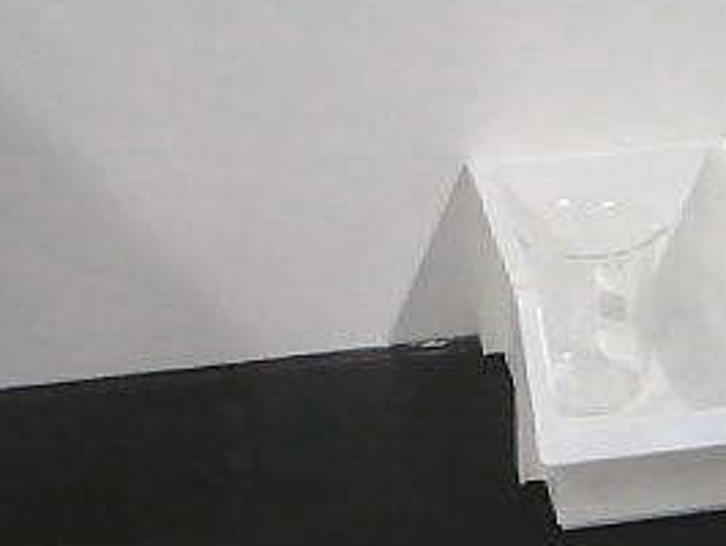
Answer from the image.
(1) How much distance lies between the spot at pixel [367, 331] and the spot at pixel [195, 511], point to point (cm)?
Solution: 17.9 cm
(2) distance from the spot at pixel [724, 195] to the spot at pixel [91, 285] (cm)?
Solution: 35.6 cm
(3) Compute the depth of the spot at pixel [195, 511] in camera coordinates. Report lengths in cm.
Solution: 67.0 cm
(4) between the spot at pixel [369, 487] and the spot at pixel [91, 285] which is further from camera
Solution: the spot at pixel [91, 285]
(5) how far away is the spot at pixel [331, 176] from the spot at pixel [66, 247]
Report lengths in cm.
Solution: 14.9 cm
(6) From the camera, how far is the spot at pixel [66, 247] (cm)?
Solution: 77.0 cm
(7) Are the camera and the spot at pixel [724, 195] separated by more than 42 cm? (yes/no)
Solution: yes
(8) Distance of the spot at pixel [331, 176] from the lens (cm)?
Solution: 76.3 cm
